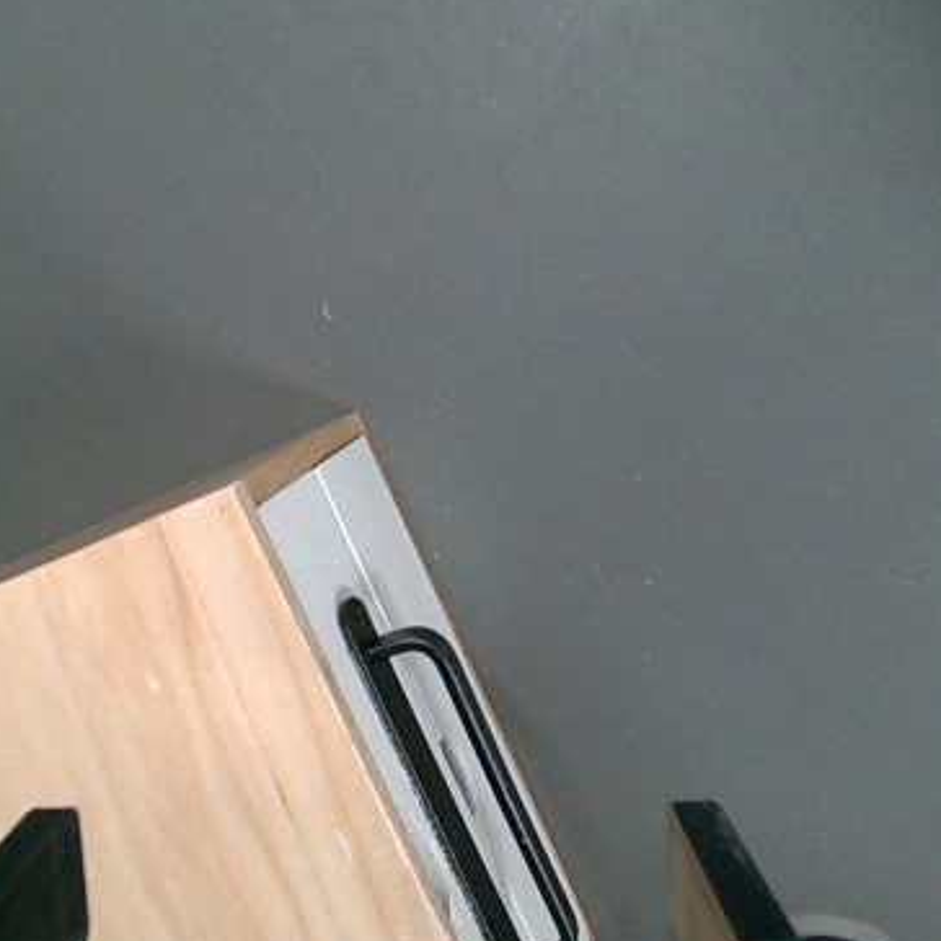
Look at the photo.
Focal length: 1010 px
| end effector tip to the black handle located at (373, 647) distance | 24 cm |
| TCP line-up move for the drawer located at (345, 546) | 3 cm left, 1 cm up |
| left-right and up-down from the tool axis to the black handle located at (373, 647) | 2 cm left, 2 cm down |
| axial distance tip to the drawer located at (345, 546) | 28 cm |
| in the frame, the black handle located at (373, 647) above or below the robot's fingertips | above |
